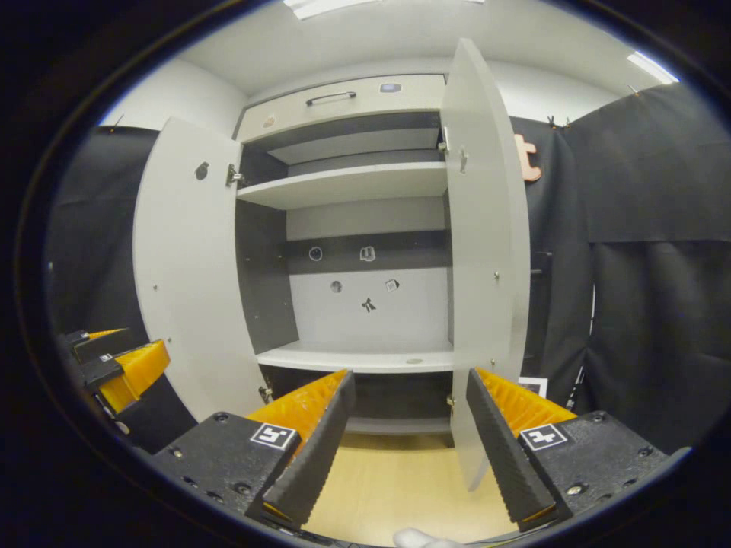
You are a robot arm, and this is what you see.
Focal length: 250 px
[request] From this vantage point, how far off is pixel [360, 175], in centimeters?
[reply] 43.2 cm
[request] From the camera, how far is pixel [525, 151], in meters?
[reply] 0.789 m
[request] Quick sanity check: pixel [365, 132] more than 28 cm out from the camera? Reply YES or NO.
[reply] YES
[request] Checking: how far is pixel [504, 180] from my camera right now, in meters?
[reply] 0.136 m
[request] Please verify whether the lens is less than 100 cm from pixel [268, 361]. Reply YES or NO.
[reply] YES
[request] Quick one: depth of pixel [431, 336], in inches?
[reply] 29.4 in
